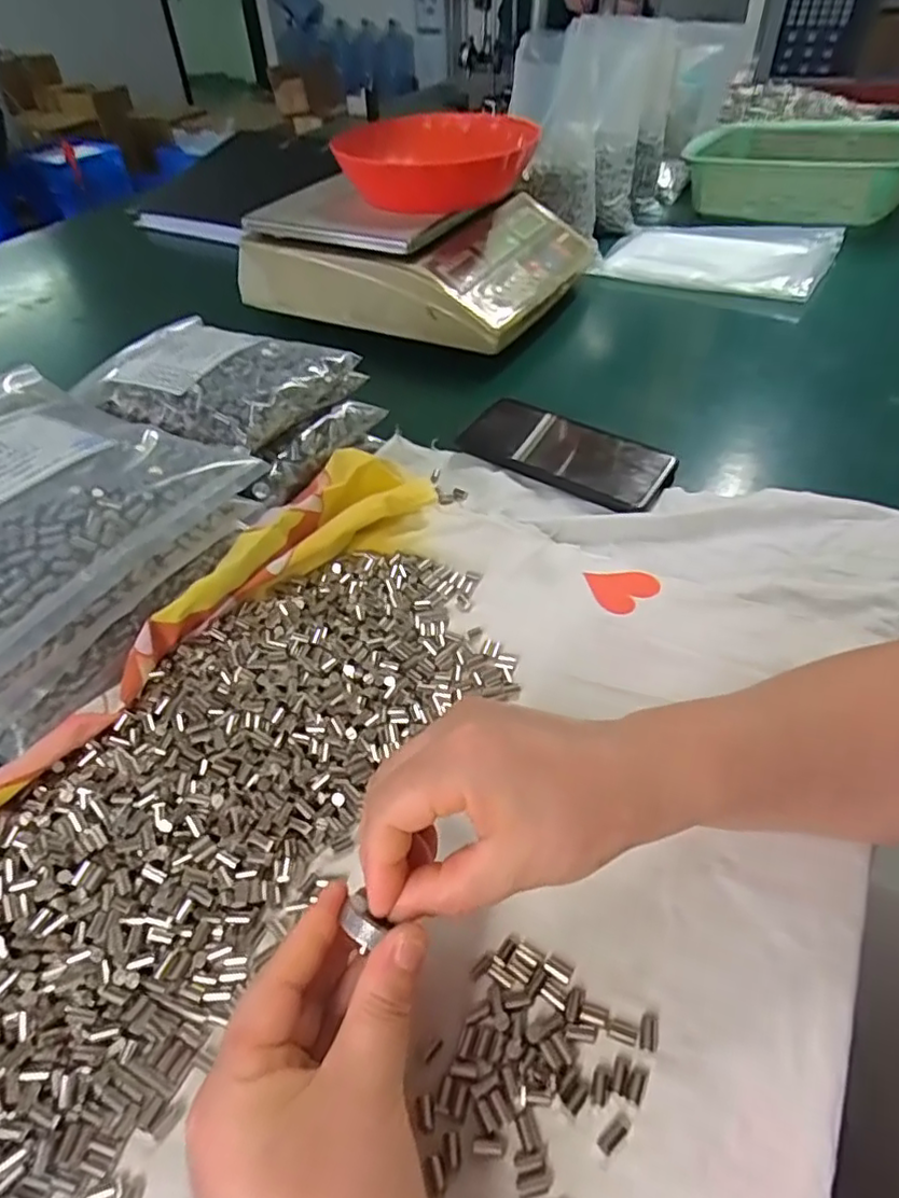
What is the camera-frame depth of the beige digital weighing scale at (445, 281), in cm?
73.3
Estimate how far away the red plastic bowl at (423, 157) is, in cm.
70.8
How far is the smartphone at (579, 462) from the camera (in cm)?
52.3
